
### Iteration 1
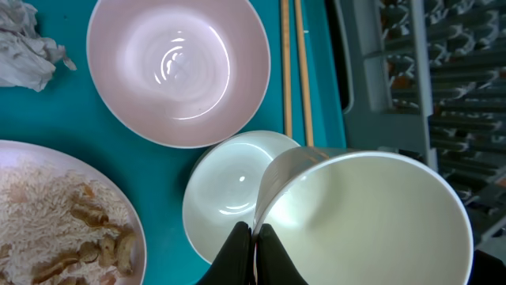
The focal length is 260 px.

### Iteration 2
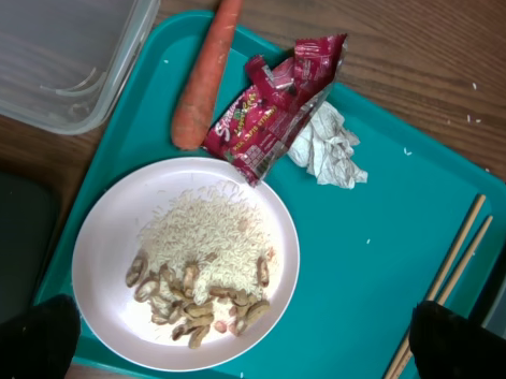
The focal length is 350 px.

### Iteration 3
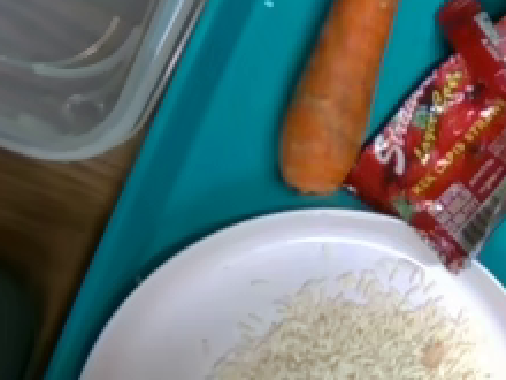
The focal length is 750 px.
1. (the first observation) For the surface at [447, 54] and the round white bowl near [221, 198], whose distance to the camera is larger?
The surface at [447, 54]
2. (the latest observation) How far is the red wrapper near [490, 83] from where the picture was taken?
27.3 centimetres
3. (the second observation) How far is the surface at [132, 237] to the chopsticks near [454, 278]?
34.1 centimetres
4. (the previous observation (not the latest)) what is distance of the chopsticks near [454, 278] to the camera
38.6 centimetres
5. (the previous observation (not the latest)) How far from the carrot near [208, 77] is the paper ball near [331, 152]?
11.4 centimetres
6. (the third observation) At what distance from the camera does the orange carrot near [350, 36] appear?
26.5 centimetres
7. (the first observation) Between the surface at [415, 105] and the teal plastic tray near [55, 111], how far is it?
27.6 centimetres
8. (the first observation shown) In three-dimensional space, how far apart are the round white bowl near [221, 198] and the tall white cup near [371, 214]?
14.7 centimetres
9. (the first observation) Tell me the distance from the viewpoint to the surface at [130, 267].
21.4 centimetres
